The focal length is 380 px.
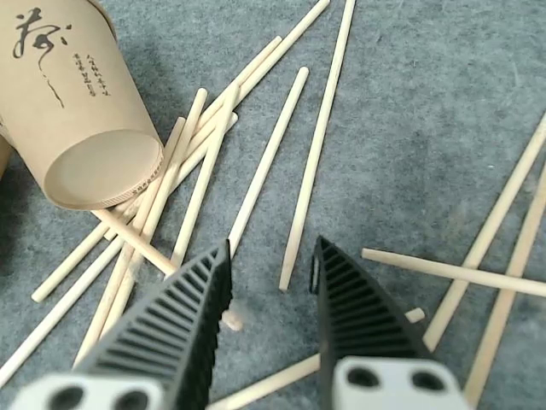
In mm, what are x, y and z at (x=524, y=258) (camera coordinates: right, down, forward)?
(111, 23, 171)

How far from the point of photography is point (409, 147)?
19.9 cm

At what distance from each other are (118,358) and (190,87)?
17.7cm

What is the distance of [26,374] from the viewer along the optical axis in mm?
173

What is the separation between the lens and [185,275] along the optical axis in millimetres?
110

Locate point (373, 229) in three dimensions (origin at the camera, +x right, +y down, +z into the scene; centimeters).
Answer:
(4.8, 1.1, 18.4)

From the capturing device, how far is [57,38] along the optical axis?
161 mm

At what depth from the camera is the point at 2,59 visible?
15.6 cm

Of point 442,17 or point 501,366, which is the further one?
point 442,17

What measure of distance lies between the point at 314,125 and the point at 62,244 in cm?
14.4

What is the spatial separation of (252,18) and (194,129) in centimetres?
9.0

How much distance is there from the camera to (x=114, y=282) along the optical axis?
0.180 meters

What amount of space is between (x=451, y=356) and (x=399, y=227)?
2.30 inches

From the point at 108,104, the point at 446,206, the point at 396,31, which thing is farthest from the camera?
the point at 396,31

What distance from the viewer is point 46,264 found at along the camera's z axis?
0.630 ft

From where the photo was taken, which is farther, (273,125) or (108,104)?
(273,125)

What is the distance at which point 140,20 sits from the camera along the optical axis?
9.90 inches

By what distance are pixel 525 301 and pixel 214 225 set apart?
0.469ft

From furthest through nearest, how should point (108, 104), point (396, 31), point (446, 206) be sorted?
point (396, 31) > point (446, 206) > point (108, 104)

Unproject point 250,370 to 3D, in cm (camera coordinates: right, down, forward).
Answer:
(-0.9, 7.0, 16.5)

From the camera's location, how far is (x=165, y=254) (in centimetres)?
18.7

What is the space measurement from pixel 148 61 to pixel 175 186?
9.2cm

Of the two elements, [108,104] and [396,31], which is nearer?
[108,104]
